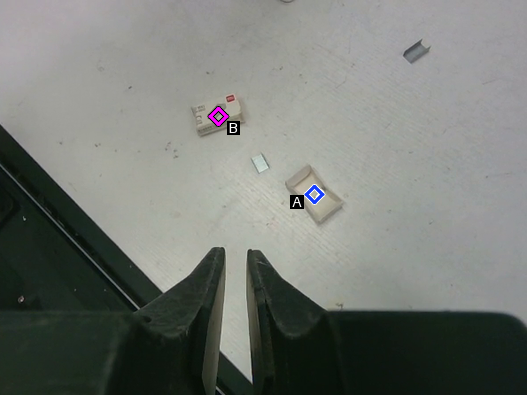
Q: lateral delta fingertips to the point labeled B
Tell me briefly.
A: Best guess: 22 millimeters left.
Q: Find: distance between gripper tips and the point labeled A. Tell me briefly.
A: The gap is 215 millimeters.
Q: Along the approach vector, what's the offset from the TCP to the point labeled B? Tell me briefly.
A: About 233 millimeters along the axis.
